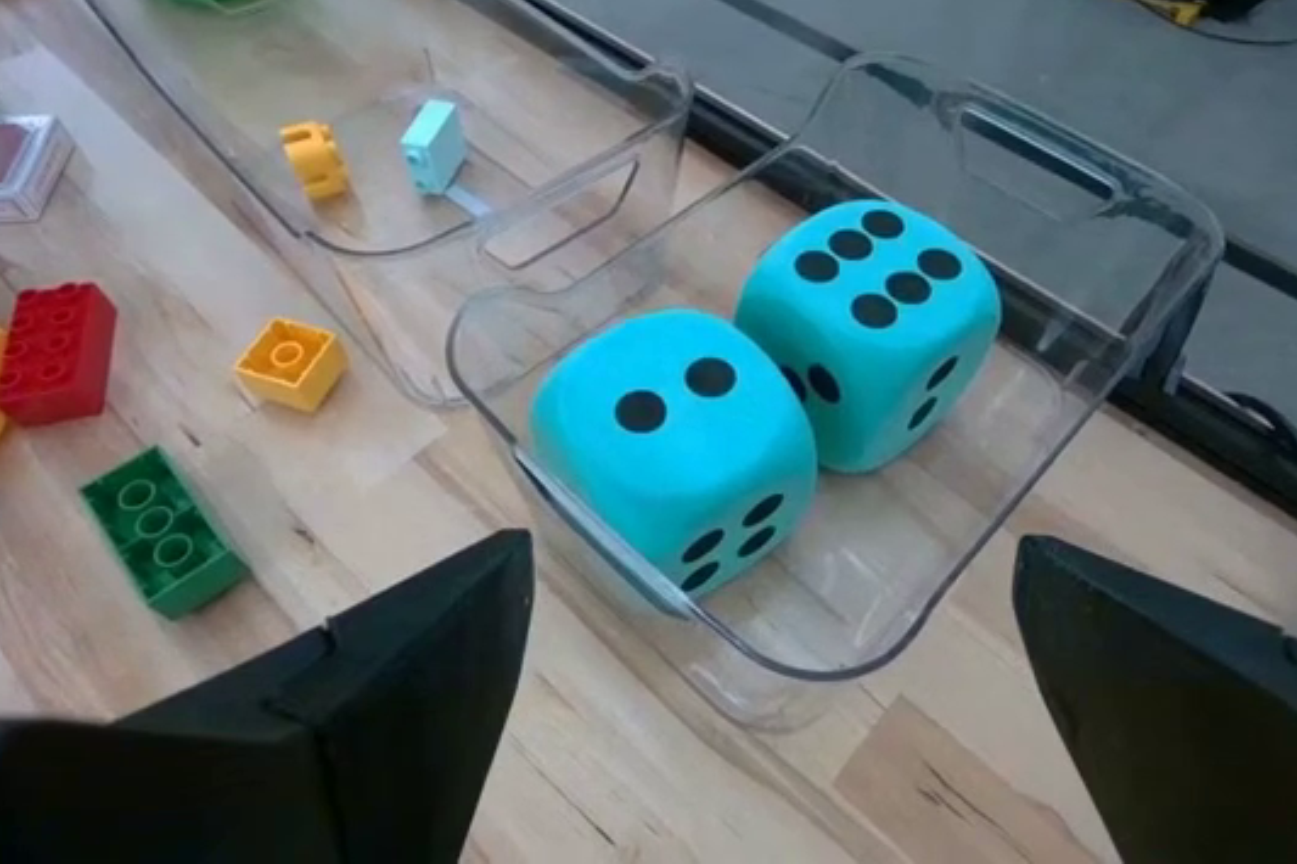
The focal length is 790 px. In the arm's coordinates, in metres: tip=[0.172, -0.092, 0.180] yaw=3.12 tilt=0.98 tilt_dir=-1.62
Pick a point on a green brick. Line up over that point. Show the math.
Green brick: pixel (181, 560)
Where the gripper would land: (712, 818)
Error right in the image ≈ -0.199 m
Error up in the image ≈ 0.083 m
Image right, in the arm's axes = (cos(yaw), sin(yaw)) = (cos(3.12), sin(3.12)) = (-1.000, 0.022)
Image up, in the arm's axes = (-sin(yaw), cos(yaw)) = (-0.022, -1.000)
Move = error right * image right + error up * image up = -0.199 * (-1.000, 0.022) + 0.083 * (-0.022, -1.000) = (0.197, -0.087) m
Target = tip + move = (0.172, -0.092) + (0.197, -0.087) = (0.369, -0.179) m
Distance to move = sqrt(0.197^2 + (-0.087)^2) = 0.215 m
Lined up before moving (within 0.02 m)? 0.215 >= 0.02, so no
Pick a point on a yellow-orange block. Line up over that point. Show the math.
Yellow-orange block: pixel (290, 368)
Where the gripper would land: (712, 818)
Error right in the image ≈ -0.186 m
Error up in the image ≈ 0.175 m
Image right, in the arm's axes = (cos(yaw), sin(yaw)) = (cos(3.12), sin(3.12)) = (-1.000, 0.022)
Image up, in the arm's axes = (-sin(yaw), cos(yaw)) = (-0.022, -1.000)
Move = error right * image right + error up * image up = -0.186 * (-1.000, 0.022) + 0.175 * (-0.022, -1.000) = (0.182, -0.179) m
Target = tip + move = (0.172, -0.092) + (0.182, -0.179) = (0.354, -0.271) m
Distance to move = sqrt(0.182^2 + (-0.179)^2) = 0.255 m
Lined up before moving (within 0.02 m)? 0.255 >= 0.02, so no
